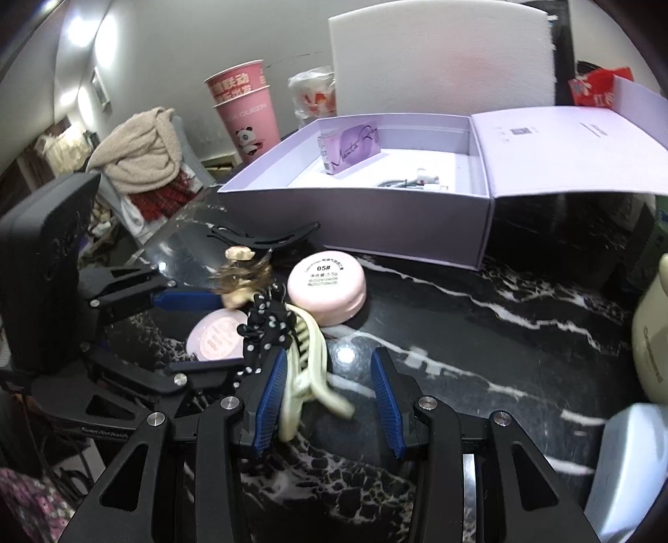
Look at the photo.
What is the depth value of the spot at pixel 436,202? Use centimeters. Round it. It's roughly 14 centimeters from the lens.
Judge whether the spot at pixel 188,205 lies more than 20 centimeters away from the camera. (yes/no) yes
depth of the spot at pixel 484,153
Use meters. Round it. Around 0.15 meters.
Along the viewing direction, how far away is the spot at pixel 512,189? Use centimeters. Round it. Roughly 11 centimeters from the viewpoint.
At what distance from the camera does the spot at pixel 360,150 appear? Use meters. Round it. I'd say 0.29 meters.
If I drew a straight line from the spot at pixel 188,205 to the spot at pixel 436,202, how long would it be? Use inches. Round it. Around 15 inches, point to point.
